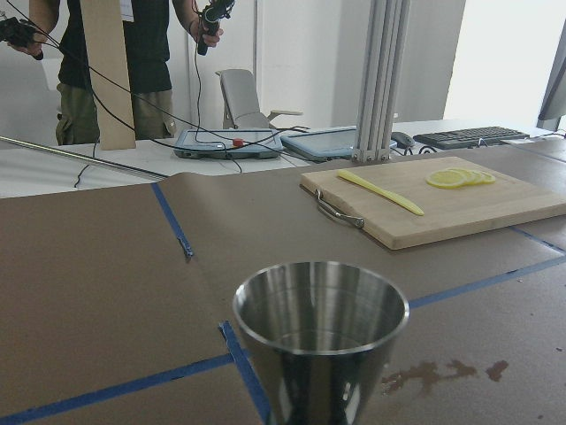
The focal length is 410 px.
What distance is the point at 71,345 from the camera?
311 mm

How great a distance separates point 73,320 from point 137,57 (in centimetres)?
131.3

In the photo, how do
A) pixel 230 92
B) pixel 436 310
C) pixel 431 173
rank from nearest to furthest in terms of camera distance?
pixel 436 310 → pixel 431 173 → pixel 230 92

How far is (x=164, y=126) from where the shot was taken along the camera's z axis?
1563 millimetres

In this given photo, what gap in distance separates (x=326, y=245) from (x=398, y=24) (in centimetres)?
42.4

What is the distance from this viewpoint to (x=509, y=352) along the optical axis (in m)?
0.32

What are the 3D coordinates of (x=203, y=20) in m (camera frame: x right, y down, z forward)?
(-0.237, -0.580, 1.229)

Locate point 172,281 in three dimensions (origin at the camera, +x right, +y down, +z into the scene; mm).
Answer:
(-106, 63, 394)

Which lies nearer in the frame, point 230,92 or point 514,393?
point 514,393

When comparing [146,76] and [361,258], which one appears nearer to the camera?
[361,258]

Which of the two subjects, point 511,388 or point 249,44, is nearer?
point 511,388

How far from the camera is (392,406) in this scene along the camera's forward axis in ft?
0.89

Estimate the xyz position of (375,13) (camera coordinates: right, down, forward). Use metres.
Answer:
(0.147, -0.321, 0.657)

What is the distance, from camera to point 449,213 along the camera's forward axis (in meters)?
0.52

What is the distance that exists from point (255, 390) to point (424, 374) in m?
0.12

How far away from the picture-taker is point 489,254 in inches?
18.24

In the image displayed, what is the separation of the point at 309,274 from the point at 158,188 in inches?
17.65

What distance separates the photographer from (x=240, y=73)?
223.0 cm

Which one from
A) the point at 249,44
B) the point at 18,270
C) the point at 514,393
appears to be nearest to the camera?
the point at 514,393

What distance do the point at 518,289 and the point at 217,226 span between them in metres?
0.33

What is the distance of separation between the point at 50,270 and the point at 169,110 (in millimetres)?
1272

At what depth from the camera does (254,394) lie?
276 millimetres

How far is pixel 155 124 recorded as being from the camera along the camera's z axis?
5.043 ft
